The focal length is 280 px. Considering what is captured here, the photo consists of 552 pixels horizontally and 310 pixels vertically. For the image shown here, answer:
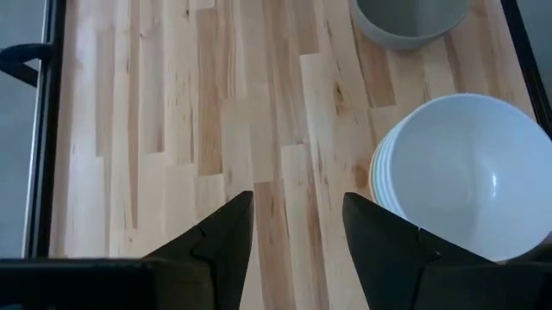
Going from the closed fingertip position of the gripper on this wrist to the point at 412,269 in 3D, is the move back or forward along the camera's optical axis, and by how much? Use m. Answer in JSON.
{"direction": "back", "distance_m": 0.046}

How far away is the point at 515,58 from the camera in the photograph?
0.41 meters

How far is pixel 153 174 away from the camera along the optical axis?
0.42 metres

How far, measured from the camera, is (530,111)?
15.28 inches

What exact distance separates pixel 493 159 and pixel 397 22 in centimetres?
25.0

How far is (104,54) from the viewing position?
1.561 ft

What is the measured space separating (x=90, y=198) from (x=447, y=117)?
0.50 meters

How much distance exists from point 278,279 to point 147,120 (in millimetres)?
314

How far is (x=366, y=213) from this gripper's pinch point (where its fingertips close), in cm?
3.0

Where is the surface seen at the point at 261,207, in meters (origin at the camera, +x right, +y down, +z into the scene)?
(-0.023, 0.071, 0.399)

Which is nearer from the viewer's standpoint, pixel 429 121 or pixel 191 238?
pixel 191 238

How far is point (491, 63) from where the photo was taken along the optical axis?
1.337 feet

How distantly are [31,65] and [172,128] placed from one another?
29.4 centimetres

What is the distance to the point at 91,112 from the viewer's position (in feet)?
1.50

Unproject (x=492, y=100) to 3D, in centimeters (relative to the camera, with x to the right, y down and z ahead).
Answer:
(20.2, -5.4, 26.1)

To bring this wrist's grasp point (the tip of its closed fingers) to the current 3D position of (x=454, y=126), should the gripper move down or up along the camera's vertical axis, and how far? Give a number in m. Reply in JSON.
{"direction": "up", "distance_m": 0.053}

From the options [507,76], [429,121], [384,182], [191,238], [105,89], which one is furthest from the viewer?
[105,89]

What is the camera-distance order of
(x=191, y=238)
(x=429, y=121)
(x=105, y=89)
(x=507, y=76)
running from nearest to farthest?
1. (x=191, y=238)
2. (x=429, y=121)
3. (x=507, y=76)
4. (x=105, y=89)

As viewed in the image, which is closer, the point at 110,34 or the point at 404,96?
the point at 404,96

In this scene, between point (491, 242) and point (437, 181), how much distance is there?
77 millimetres

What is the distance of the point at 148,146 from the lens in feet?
1.42

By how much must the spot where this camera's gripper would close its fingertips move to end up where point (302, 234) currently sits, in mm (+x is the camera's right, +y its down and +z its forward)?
(24, 88, 276)

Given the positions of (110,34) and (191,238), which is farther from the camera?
(110,34)

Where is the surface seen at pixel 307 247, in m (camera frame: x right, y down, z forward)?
(0.040, 0.123, 0.382)

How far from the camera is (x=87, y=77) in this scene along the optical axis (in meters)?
0.47

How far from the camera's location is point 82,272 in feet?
0.11

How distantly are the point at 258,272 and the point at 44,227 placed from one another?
1.088 ft
